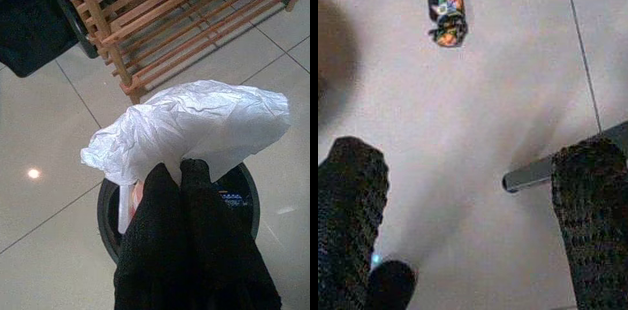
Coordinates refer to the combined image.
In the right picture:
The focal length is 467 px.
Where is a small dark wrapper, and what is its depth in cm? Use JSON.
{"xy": [446, 4], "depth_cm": 67.5}
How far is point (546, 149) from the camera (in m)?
0.666
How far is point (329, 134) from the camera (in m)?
0.662
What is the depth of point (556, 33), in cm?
69.7
